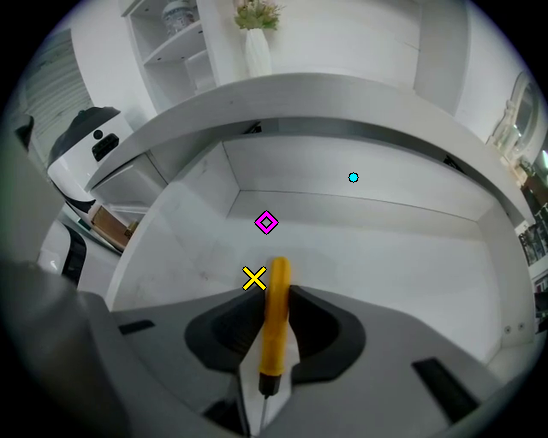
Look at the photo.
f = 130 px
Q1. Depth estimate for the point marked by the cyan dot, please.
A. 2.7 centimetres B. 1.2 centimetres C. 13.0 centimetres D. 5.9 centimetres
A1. C. 13.0 centimetres

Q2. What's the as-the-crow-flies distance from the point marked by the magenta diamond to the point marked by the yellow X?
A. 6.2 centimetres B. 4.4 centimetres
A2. A. 6.2 centimetres

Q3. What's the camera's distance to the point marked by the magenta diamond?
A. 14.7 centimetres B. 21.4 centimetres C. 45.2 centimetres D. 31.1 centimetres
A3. A. 14.7 centimetres

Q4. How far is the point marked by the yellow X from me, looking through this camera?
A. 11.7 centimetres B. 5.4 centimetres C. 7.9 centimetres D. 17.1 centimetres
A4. A. 11.7 centimetres

